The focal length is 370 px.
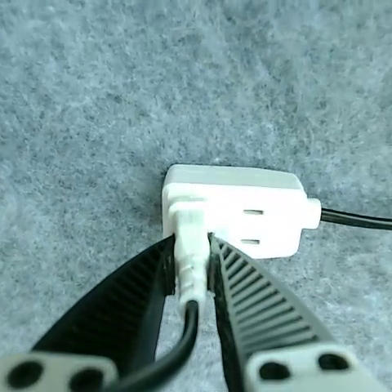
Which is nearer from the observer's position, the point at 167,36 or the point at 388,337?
the point at 167,36

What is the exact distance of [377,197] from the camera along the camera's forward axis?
0.458 ft

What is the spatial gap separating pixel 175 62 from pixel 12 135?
0.065m

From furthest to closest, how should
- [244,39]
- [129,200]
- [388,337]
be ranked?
[388,337] → [129,200] → [244,39]

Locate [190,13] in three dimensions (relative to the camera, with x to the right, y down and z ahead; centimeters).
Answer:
(-0.2, -5.6, 11.5)

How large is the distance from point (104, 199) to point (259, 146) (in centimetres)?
6.3

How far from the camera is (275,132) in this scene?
0.130m

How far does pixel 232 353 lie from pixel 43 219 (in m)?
0.099

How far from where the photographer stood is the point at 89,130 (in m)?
0.133

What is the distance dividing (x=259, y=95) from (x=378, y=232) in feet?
0.242

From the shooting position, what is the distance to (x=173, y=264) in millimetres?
123

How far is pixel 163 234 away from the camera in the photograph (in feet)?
0.461

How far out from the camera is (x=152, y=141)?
13.3 centimetres

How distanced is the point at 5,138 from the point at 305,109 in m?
0.107

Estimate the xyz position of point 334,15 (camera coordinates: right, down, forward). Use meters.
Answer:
(0.043, -0.055, 0.114)

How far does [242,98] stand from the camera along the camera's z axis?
0.125 meters

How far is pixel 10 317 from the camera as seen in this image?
0.569 ft

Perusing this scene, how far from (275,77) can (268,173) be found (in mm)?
33

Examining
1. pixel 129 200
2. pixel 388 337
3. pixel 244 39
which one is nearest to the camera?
pixel 244 39

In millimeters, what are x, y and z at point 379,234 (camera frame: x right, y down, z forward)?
(73, 15, 147)

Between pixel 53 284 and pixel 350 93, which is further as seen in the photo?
pixel 53 284

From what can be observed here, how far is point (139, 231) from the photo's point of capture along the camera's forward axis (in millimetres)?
150

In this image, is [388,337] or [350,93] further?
[388,337]
